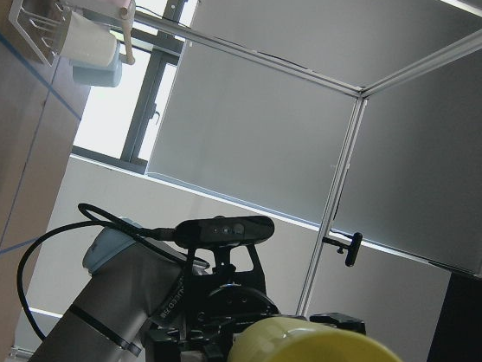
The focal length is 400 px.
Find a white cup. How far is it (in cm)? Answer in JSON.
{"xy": [82, 41], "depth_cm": 65.2}
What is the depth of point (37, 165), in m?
1.013
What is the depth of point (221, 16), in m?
2.618
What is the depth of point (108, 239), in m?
0.436
